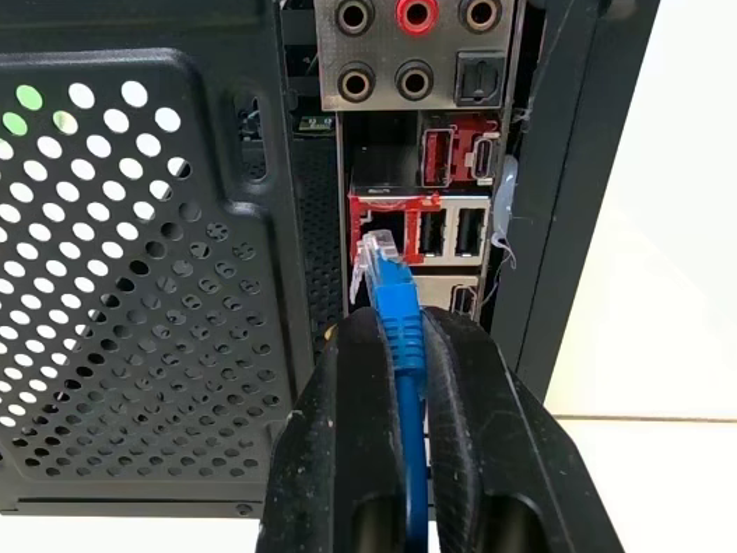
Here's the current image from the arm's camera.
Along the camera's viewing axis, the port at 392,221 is 133 millimeters out.
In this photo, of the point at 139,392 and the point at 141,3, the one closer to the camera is the point at 141,3.
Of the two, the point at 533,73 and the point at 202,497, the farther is the point at 202,497.
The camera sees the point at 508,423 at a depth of 66 millimeters.
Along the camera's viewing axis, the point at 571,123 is 114 millimeters out.
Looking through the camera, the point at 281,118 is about 112 millimeters away.
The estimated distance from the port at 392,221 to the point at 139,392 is 92 millimeters.
